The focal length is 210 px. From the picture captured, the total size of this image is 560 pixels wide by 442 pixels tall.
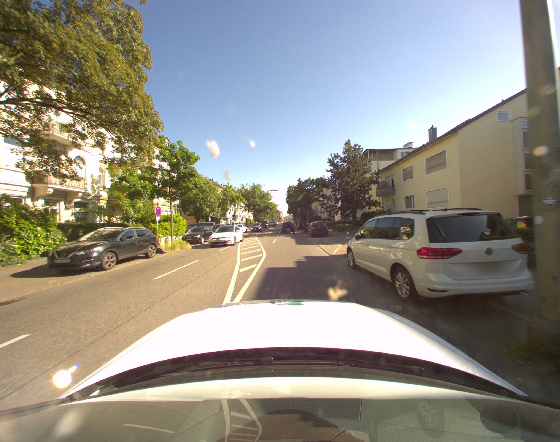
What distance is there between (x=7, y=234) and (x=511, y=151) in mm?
30752

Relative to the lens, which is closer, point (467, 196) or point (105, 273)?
point (105, 273)

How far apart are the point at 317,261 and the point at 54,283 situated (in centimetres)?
832

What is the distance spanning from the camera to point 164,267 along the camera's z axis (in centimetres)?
795

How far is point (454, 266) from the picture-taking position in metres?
3.21

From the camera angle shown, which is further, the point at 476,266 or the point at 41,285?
the point at 41,285

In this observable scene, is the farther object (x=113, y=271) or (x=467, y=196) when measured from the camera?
(x=467, y=196)

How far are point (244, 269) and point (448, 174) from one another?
19.1 meters

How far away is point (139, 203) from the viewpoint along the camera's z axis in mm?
18781

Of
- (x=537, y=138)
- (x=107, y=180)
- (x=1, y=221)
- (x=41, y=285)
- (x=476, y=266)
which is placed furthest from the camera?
(x=107, y=180)

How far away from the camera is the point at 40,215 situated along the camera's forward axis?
34.7ft

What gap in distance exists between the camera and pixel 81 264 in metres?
7.45

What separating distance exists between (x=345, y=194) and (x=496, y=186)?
14168 millimetres

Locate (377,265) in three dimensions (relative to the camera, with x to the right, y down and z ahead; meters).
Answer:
(2.13, 1.03, 4.78)

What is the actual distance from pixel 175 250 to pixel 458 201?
2115cm

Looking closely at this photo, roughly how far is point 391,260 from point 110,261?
32.1 ft

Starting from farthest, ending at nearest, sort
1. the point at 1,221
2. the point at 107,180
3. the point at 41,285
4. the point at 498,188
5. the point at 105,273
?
the point at 107,180, the point at 498,188, the point at 1,221, the point at 105,273, the point at 41,285

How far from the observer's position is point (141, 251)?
9921mm

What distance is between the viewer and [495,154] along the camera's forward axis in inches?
637

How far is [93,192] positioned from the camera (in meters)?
19.6

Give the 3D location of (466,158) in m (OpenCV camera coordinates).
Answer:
(14.14, -4.69, 16.20)

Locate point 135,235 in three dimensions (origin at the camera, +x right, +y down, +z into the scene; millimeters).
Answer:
(-6962, 739, 9826)

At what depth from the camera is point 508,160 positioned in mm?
16161
